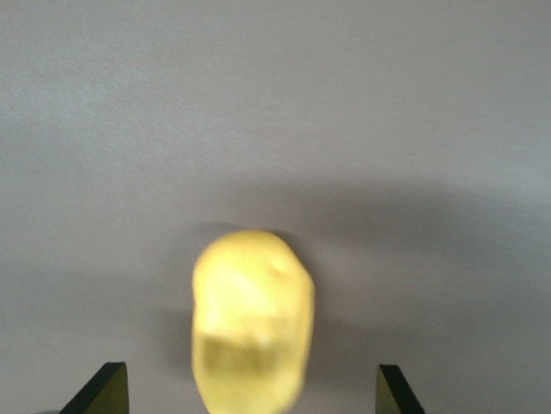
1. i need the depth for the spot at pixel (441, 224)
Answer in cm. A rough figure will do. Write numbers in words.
Twenty centimetres
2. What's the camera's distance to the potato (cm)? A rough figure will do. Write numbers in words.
Seventeen centimetres
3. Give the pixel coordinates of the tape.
Not in view
